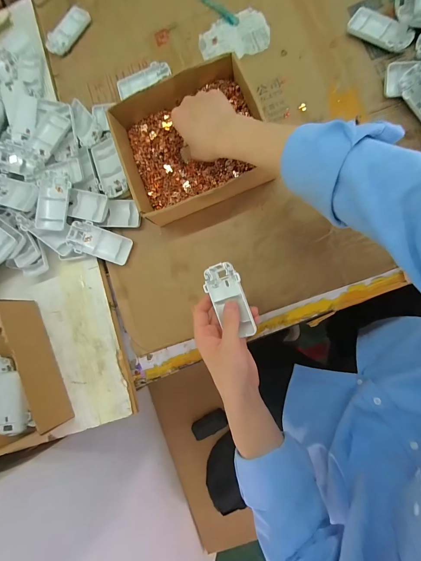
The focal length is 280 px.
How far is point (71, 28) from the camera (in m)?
0.517
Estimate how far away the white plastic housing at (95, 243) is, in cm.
45.6
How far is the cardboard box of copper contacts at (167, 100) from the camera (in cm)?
42.0
